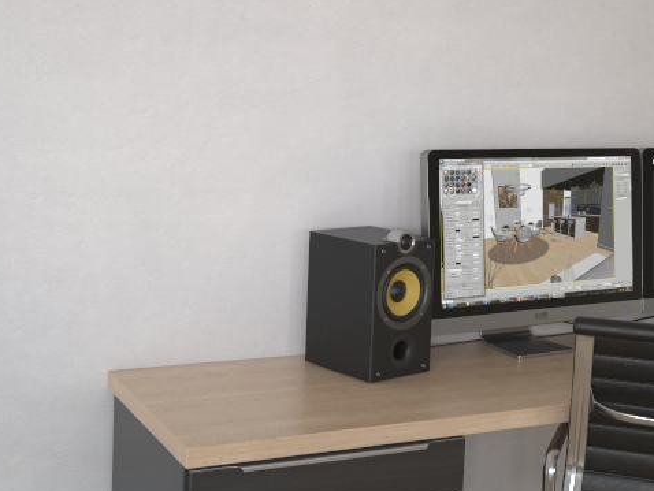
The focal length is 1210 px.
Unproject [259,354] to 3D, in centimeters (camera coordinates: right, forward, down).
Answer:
(-17, 306, 27)

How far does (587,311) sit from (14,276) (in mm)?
1493

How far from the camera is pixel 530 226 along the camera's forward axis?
316 cm

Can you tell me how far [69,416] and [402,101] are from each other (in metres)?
1.13

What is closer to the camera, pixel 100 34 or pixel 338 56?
pixel 100 34

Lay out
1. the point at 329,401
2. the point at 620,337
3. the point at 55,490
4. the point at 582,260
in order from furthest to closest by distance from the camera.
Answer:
the point at 582,260 > the point at 55,490 > the point at 329,401 > the point at 620,337

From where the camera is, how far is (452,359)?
3113 millimetres

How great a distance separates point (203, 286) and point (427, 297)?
544 millimetres

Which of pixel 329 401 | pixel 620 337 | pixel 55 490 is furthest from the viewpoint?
pixel 55 490

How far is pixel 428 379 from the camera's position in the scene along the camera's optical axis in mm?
2912

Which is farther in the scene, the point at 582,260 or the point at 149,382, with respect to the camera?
the point at 582,260

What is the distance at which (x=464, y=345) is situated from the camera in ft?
10.7

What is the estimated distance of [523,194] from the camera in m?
3.14

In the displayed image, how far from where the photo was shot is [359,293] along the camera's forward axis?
2.86 m

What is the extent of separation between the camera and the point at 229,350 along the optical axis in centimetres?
303

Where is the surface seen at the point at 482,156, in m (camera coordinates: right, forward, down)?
(0.40, 3.07, -0.23)

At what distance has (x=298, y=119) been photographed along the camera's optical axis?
3.00 meters

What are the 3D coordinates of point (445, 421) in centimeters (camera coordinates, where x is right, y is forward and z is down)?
(25, 261, 37)

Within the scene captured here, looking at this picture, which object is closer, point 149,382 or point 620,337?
point 620,337

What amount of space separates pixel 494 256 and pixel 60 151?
111 centimetres

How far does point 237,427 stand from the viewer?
2510 millimetres

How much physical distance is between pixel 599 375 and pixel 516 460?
93cm

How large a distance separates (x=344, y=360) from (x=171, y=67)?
31.7 inches
